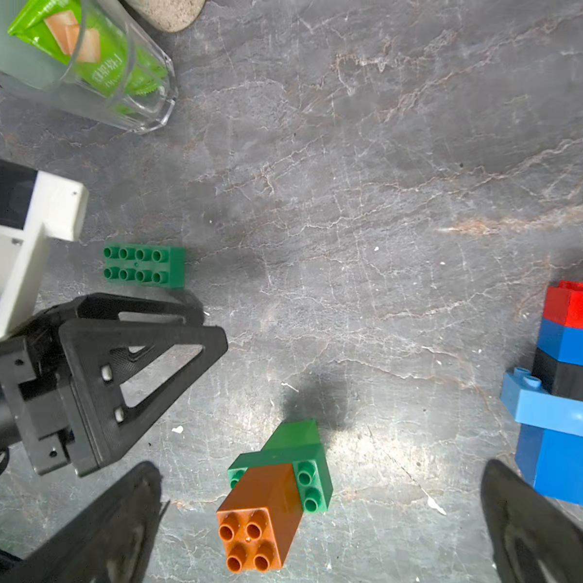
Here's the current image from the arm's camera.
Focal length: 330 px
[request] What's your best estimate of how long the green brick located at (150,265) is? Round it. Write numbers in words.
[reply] seven centimetres
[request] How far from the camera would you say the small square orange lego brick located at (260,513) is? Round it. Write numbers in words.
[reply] seventeen centimetres
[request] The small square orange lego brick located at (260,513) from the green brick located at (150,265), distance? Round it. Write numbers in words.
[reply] nineteen centimetres
